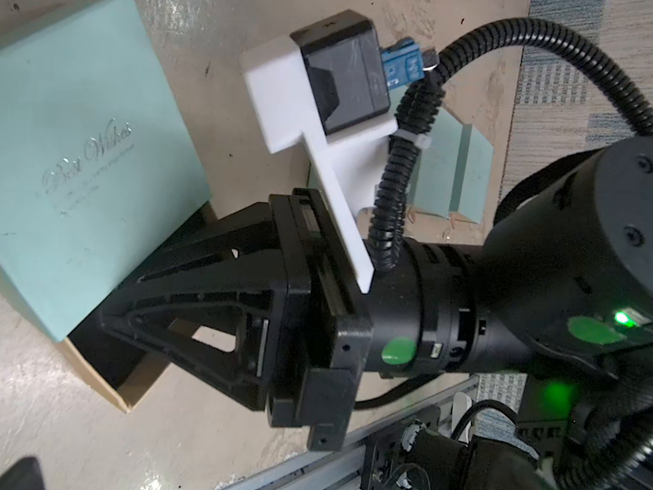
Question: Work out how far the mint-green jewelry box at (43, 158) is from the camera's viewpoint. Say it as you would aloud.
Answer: Fourteen centimetres

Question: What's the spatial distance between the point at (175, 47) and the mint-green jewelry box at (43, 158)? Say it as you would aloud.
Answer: Eleven centimetres

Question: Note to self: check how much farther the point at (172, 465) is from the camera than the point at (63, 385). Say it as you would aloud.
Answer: Seven centimetres

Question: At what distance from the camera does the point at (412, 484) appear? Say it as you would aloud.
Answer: Fifty-four centimetres

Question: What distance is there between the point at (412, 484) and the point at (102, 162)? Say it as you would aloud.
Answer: Fifty centimetres

